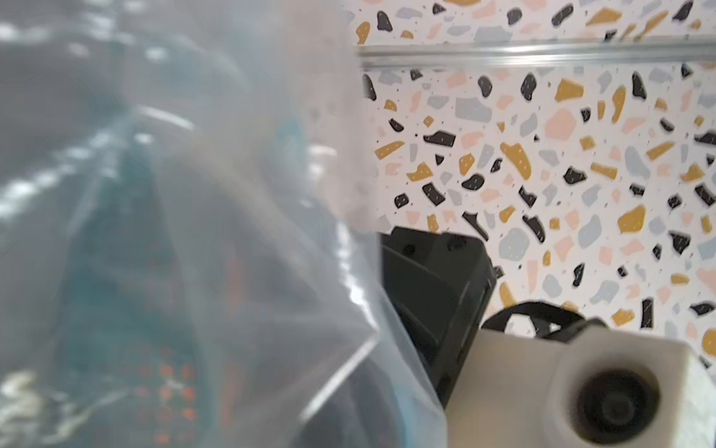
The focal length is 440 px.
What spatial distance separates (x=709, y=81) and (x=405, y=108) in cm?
54.7

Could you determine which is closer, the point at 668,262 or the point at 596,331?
the point at 596,331

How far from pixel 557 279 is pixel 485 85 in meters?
0.35

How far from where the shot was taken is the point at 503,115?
78.9 centimetres

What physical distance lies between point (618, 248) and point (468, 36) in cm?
43.0

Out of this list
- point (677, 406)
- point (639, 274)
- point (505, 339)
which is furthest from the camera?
point (639, 274)

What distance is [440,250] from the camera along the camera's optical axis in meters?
0.16

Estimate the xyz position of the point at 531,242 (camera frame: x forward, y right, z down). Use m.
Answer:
(0.751, 0.303, 0.033)

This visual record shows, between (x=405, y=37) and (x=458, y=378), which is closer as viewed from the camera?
(x=458, y=378)

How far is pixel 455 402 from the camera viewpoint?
0.463 ft

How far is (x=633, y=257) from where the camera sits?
0.74 m

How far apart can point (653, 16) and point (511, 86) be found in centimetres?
23.2

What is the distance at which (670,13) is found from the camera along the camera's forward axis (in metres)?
0.70

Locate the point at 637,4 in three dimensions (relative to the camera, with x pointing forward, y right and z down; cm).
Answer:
(68.7, 43.6, -31.8)

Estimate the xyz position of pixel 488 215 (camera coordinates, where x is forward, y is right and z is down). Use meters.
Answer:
(0.762, 0.231, -0.011)

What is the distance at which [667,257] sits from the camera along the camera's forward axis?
2.421 ft

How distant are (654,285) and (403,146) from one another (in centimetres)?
48.8

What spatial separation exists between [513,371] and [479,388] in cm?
1.2

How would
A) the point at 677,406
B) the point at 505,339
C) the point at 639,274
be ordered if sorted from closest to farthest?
the point at 677,406 < the point at 505,339 < the point at 639,274

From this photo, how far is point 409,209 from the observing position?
76.9 cm

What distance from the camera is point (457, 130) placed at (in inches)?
31.08

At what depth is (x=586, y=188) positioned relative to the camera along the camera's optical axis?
763mm

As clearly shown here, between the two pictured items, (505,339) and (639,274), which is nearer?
(505,339)
